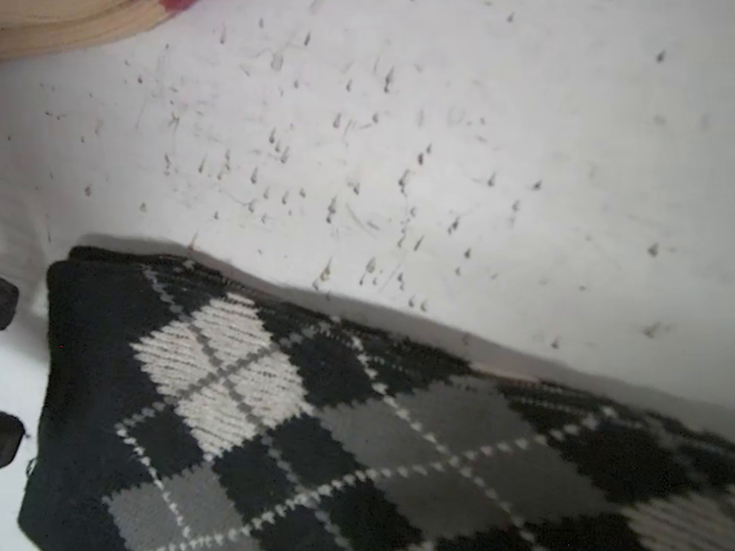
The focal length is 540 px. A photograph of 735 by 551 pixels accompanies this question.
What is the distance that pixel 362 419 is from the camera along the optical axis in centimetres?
11.2

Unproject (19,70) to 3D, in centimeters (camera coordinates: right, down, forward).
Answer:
(-10.0, -5.5, 15.4)

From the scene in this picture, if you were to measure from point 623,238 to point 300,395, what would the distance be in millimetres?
72

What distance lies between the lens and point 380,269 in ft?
0.391

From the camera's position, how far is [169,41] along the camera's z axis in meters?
0.136

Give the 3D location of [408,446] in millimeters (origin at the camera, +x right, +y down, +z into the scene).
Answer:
(8, 33, 109)

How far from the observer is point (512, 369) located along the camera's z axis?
11.1 cm

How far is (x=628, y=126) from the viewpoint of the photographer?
0.340 feet

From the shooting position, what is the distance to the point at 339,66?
0.400 ft

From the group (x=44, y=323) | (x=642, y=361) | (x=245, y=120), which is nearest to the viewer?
(x=642, y=361)

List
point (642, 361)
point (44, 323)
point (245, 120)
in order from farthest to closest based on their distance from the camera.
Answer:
point (44, 323) > point (245, 120) > point (642, 361)

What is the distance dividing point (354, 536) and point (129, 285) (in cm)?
7.7

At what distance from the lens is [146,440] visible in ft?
0.425

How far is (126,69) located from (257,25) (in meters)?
0.039

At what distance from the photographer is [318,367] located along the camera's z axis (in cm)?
11.5

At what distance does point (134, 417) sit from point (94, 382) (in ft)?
0.048

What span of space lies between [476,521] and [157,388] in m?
0.079

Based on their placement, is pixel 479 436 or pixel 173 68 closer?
pixel 479 436

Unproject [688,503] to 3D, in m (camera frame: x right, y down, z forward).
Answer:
(0.055, 0.037, 0.093)

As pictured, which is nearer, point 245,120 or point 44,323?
point 245,120

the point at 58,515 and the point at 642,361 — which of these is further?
the point at 58,515

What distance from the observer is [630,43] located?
10.4 centimetres

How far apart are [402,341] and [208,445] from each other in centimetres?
5.2
